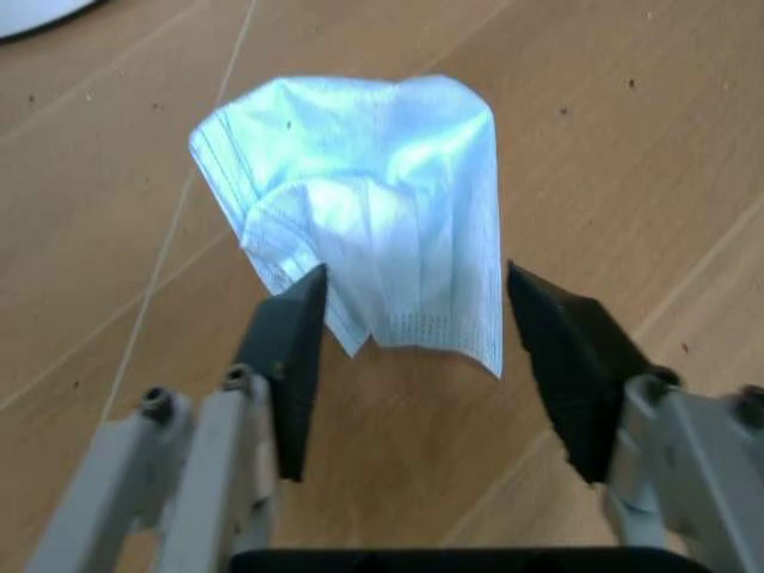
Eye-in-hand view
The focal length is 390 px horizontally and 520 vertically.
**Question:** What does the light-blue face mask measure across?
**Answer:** 0.102 m

